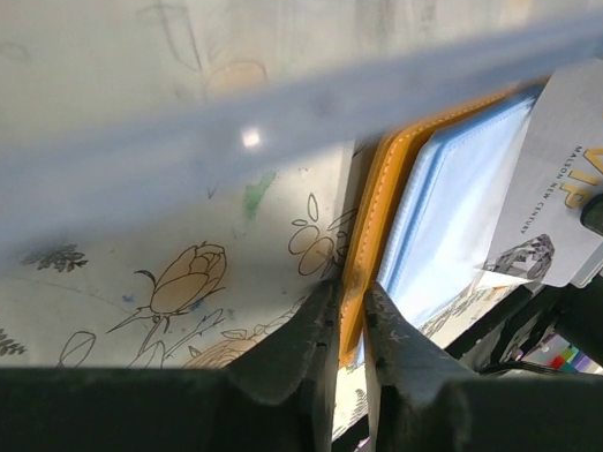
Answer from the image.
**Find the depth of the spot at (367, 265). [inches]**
5.8

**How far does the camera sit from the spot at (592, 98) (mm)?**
152

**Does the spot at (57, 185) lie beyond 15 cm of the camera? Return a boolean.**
False

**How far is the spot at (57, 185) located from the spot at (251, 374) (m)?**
0.041

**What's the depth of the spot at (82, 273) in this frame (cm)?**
9.2

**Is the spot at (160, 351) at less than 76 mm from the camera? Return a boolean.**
False

